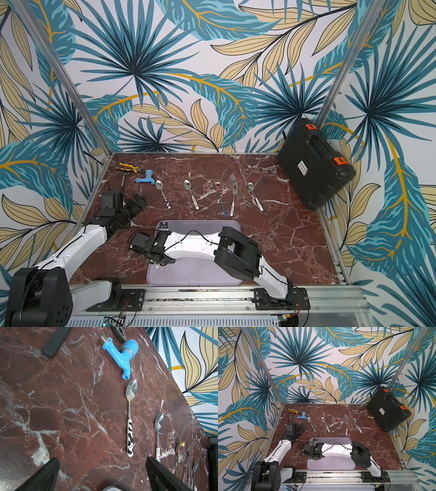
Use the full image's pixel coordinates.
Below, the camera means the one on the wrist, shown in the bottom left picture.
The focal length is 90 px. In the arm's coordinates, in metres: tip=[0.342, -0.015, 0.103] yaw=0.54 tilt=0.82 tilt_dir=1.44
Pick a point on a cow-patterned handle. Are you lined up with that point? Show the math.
Cow-patterned handle: pixel (130, 418)
Where the gripper would land if it went straight down: (76, 444)
Offset right in the image ~ 0.133 m
Offset up in the image ~ 0.047 m
Image right, in the arm's axes = (cos(yaw), sin(yaw)) = (cos(0.54), sin(0.54)) = (0.858, 0.514)
Image up, in the arm's axes = (-sin(yaw), cos(yaw)) = (-0.514, 0.858)
Move = offset right * image right + offset up * image up = 0.133 * (0.858, 0.514) + 0.047 * (-0.514, 0.858) = (0.090, 0.109) m
Goal = tip + move = (0.342, -0.015) + (0.090, 0.109) = (0.432, 0.094) m
Distance to move = sqrt(0.090**2 + 0.109**2) = 0.141 m
Lined up (within 0.02 m)? 0.141 >= 0.02, so no
